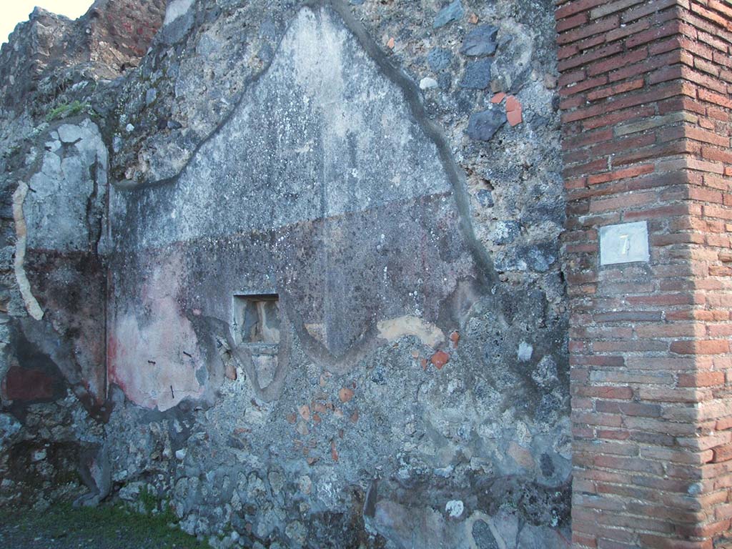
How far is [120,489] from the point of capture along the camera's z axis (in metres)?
4.71

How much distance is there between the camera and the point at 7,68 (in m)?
6.49

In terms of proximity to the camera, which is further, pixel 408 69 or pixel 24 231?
pixel 24 231

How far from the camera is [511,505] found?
2.83 meters

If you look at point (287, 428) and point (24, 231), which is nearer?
point (287, 428)

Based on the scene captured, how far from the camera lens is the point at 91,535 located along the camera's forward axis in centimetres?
425

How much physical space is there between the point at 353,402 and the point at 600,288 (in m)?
1.43

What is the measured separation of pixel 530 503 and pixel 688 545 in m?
0.65

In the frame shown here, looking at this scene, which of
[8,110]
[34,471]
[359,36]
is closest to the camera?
[359,36]

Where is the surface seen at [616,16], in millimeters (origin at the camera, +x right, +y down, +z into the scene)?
(881, -906, 2504)

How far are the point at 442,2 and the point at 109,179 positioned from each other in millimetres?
2912

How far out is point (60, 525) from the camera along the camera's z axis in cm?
438

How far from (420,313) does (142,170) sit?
248cm

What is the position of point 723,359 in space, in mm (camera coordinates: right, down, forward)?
(1194, 286, 2383)

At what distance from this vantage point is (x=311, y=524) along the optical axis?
360cm

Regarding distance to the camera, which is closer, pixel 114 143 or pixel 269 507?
pixel 269 507

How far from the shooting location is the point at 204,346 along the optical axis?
4285 millimetres

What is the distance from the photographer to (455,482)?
3.03m

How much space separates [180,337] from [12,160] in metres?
1.77

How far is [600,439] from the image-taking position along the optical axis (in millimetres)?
2457

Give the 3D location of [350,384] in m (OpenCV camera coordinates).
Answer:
(-0.08, 0.54, 3.49)

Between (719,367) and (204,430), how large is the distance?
115 inches

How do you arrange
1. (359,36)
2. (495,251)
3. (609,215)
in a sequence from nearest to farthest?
1. (609,215)
2. (495,251)
3. (359,36)
